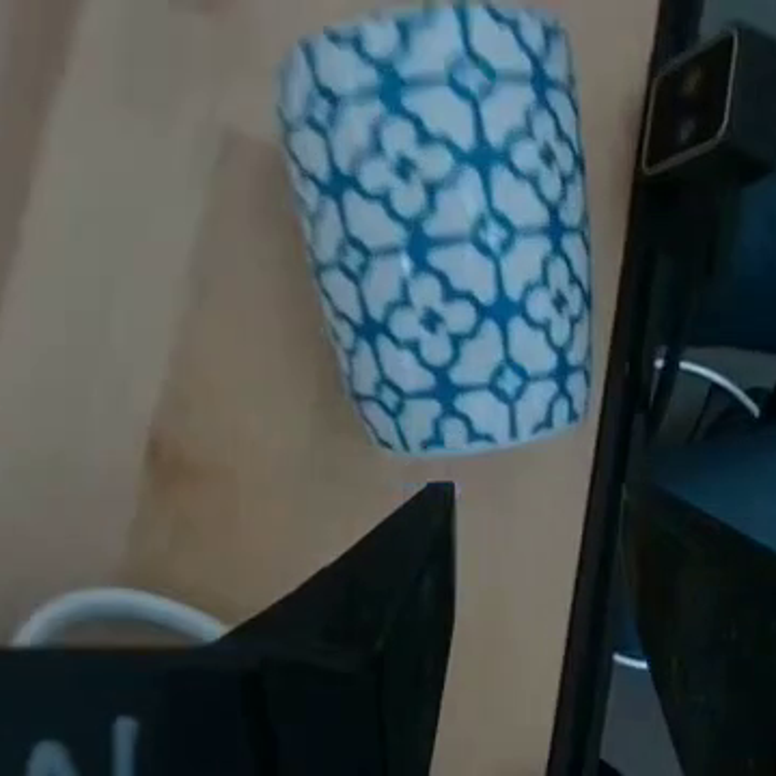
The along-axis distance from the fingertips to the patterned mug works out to 75 millimetres.
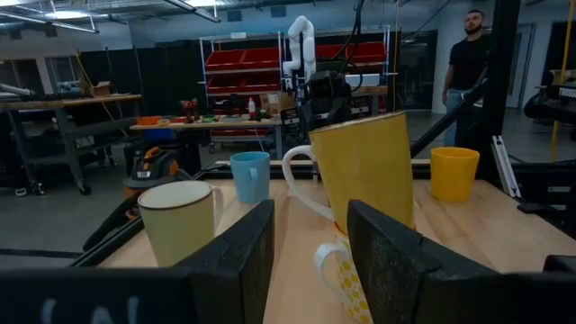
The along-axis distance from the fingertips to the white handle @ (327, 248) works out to 156 millimetres.
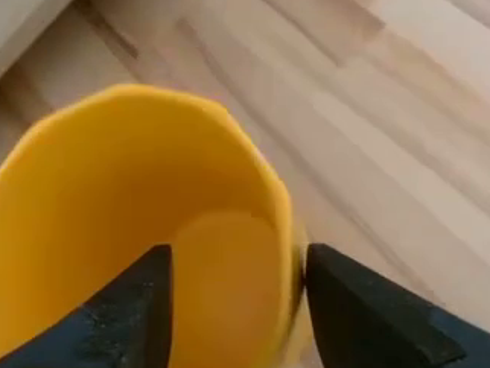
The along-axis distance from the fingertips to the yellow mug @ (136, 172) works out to 55 millimetres.
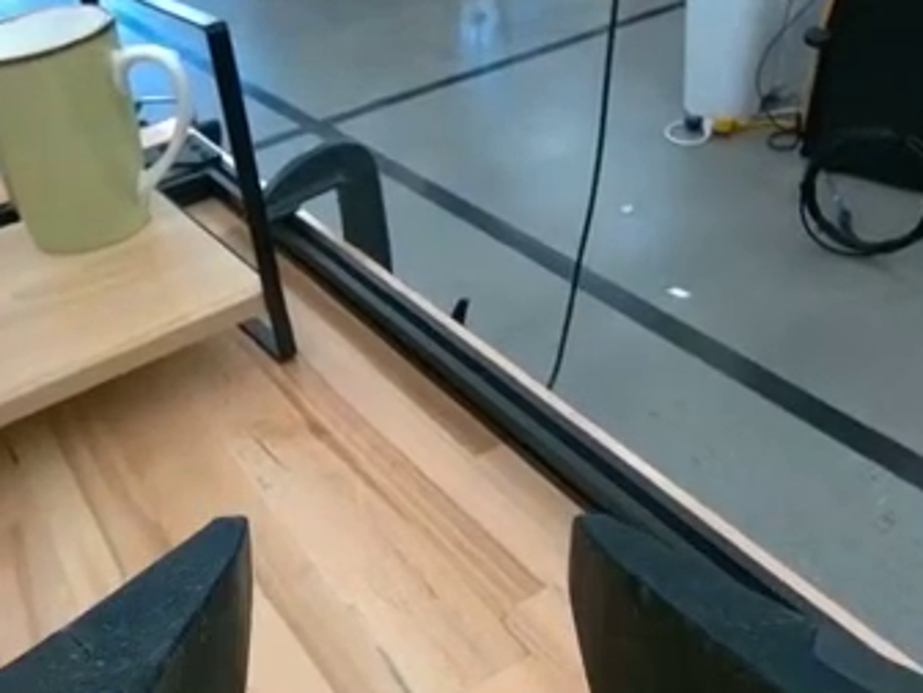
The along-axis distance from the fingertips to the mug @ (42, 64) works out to 386 millimetres.
